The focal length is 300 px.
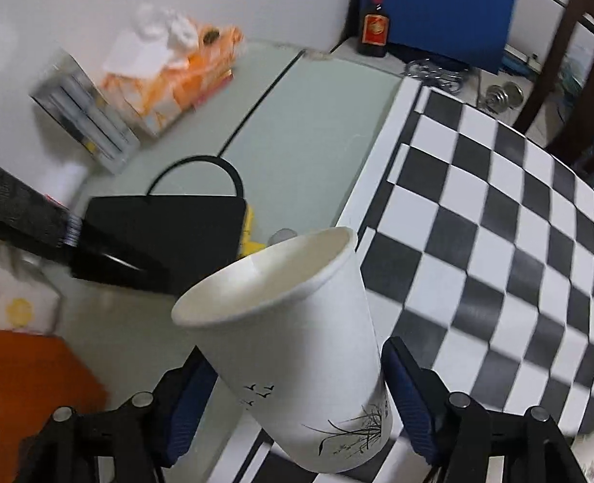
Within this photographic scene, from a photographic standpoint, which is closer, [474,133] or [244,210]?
[244,210]

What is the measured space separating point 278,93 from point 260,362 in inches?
12.70

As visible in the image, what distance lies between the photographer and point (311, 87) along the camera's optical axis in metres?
0.321

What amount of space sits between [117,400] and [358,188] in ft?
1.001

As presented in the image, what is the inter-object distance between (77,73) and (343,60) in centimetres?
31.5

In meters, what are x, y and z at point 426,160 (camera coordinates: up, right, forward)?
(0.084, 0.131, 0.275)

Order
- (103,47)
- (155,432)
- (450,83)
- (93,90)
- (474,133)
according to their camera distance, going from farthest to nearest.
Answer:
(450,83)
(474,133)
(93,90)
(103,47)
(155,432)

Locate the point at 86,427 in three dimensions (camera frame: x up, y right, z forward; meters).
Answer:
(-0.050, -0.059, 0.055)

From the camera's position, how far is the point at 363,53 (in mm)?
764

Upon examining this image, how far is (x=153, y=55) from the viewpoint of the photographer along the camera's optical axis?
0.262 metres

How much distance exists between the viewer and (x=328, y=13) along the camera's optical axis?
627mm

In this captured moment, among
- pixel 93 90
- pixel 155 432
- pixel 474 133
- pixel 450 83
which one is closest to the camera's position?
pixel 155 432

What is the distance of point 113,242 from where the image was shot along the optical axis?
25.2cm

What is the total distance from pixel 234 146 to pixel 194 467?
315 millimetres

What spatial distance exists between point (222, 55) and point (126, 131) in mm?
140

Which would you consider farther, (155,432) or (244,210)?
(244,210)

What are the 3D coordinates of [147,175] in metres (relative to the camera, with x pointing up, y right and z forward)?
(0.076, -0.165, 0.294)

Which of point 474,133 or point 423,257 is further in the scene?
point 474,133

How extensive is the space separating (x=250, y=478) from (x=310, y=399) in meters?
0.194

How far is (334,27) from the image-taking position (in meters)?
0.708

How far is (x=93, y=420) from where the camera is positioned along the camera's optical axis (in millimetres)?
58

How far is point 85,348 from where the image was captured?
9.03 inches

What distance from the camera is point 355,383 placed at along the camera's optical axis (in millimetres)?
84
